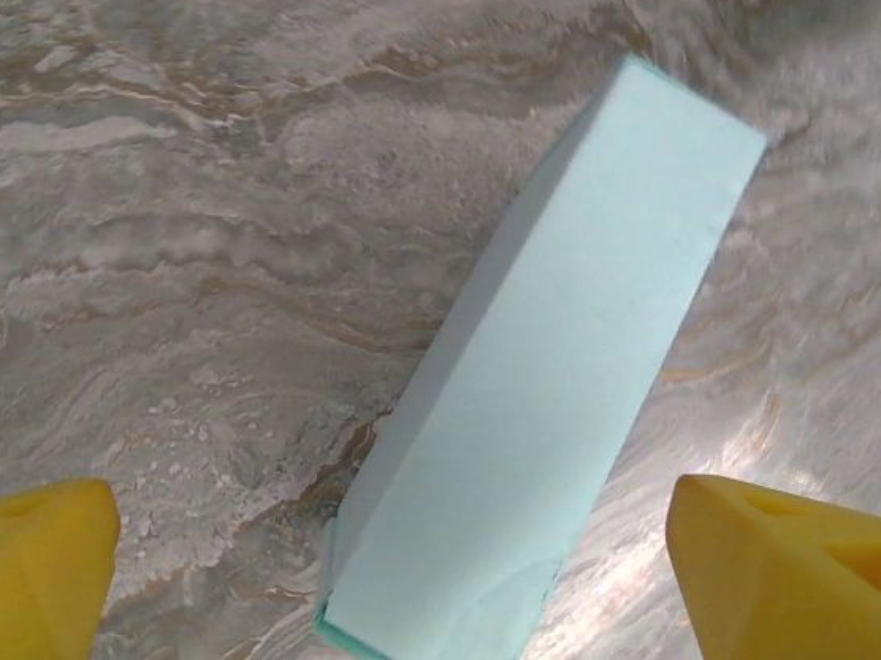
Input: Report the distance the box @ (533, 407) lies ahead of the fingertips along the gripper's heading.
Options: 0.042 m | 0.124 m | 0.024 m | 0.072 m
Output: 0.042 m
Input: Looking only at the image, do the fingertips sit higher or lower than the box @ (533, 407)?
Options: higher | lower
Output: lower
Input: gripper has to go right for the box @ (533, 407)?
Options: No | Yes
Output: Yes
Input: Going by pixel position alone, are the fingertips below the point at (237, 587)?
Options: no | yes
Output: no
